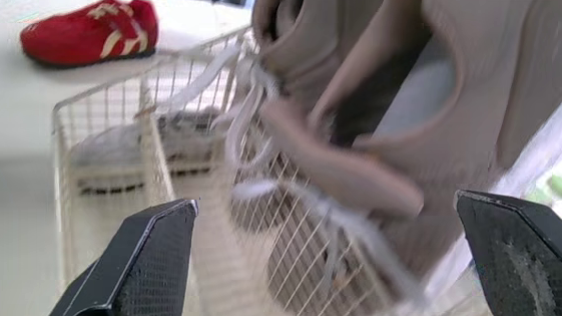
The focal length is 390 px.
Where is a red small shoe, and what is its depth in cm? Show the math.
Pixel: (111, 29)
Edges: (22, 42), (156, 22)
Size in pixels = √((156 - 22)² + (42 - 22)²) = 135 px
Actual size ≈ 14.8 cm
Distance from the camera = focal length · actual size / size in pixels = 390 · 14.8 / 135 = 42.8 cm
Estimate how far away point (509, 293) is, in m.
0.08
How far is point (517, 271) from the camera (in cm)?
7.8
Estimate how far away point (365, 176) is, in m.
0.15
